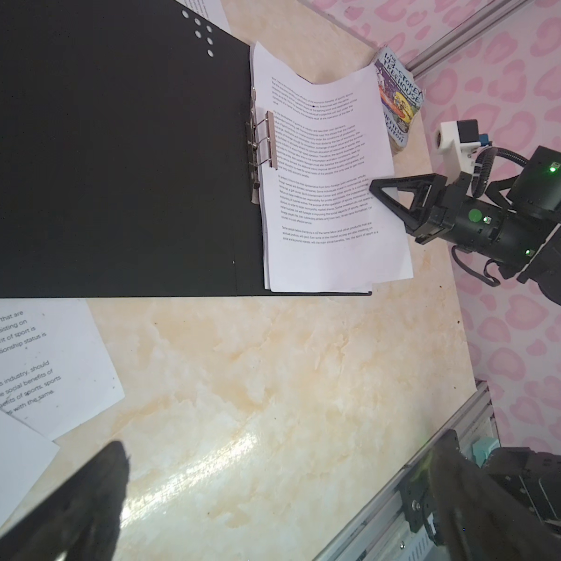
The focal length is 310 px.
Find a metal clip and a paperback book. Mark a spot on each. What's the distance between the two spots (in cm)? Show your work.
Metal clip: pixel (263, 140), depth ≈ 37.9 cm
Paperback book: pixel (400, 104), depth ≈ 60.5 cm
Gap in the image plane ≈ 30.1 cm
Depth gap = 60.5 − 37.9 = 22.6 cm
Straight-line distance = √(gap in the image plane² + depth gap²) = √(30.1² + 22.6²) = 37.6 cm
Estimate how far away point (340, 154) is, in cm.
47.3
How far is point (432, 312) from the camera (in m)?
0.62
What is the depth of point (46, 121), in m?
0.25
